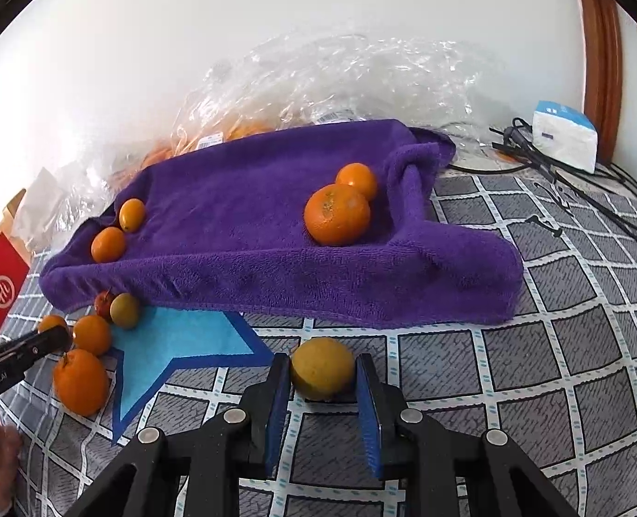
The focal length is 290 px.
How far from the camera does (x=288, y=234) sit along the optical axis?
0.647 ft

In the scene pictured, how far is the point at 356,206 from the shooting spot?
0.538ft

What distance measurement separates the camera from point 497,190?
7.71 inches

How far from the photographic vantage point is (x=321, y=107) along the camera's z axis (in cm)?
31.3

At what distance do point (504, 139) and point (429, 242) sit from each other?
29.6 centimetres

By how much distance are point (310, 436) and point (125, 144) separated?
0.523 metres

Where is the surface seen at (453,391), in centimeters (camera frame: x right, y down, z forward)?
(5.8, 5.6, 10.2)

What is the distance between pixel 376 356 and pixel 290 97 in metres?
0.365

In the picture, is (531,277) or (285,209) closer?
(531,277)

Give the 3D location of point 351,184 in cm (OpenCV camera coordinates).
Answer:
(2.2, -5.1, 18.9)

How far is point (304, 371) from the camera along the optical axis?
0.104 m

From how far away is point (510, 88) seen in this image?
1.060 ft

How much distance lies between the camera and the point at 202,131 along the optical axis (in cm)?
38.1

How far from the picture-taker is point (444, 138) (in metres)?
0.248

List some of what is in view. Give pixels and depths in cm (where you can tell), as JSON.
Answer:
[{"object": "towel", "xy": [248, 238], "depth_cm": 20.5}, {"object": "yellow round fruit", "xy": [323, 363], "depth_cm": 10.4}, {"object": "white box", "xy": [563, 134]}]

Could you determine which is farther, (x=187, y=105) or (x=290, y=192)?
(x=187, y=105)

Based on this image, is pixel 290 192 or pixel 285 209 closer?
pixel 285 209

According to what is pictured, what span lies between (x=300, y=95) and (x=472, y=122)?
228mm
